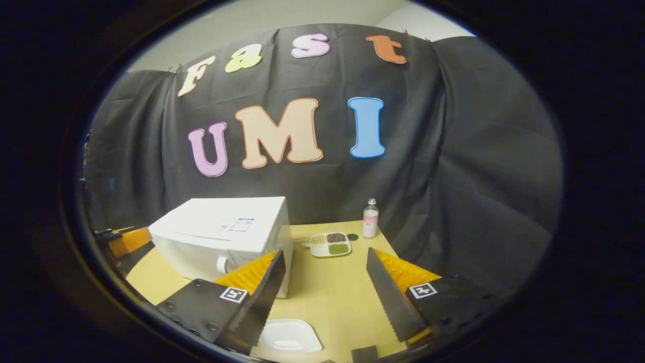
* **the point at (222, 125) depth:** 0.590 m
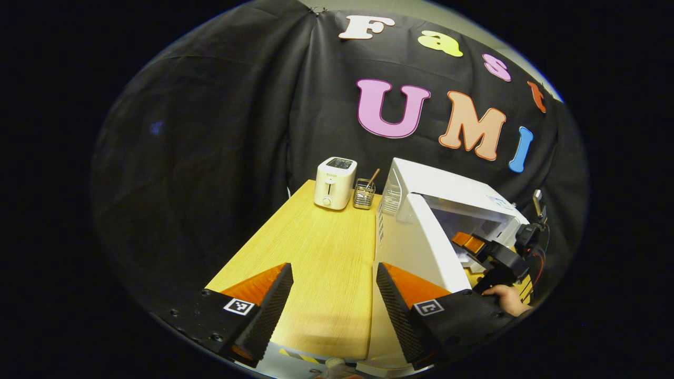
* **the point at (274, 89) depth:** 0.541 m
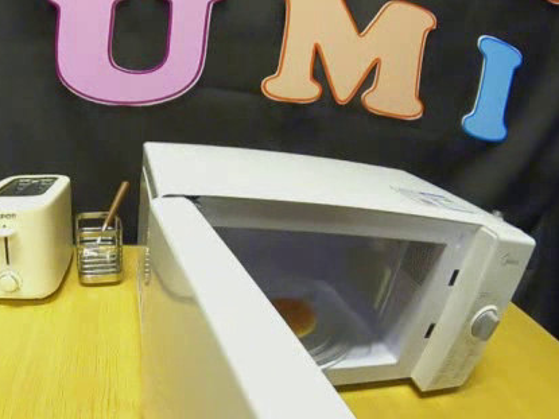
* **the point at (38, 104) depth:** 0.669 m
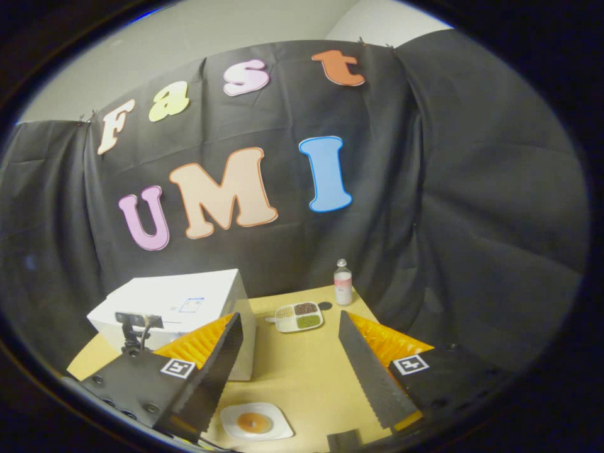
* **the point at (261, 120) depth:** 0.601 m
